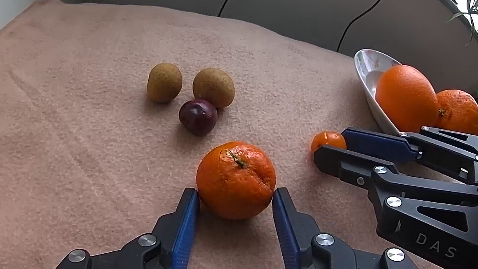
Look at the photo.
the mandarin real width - 3.9 cm
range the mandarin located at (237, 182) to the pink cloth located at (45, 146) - 11.7 cm
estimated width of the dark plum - 2.4 cm
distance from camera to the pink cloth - 11.2 cm
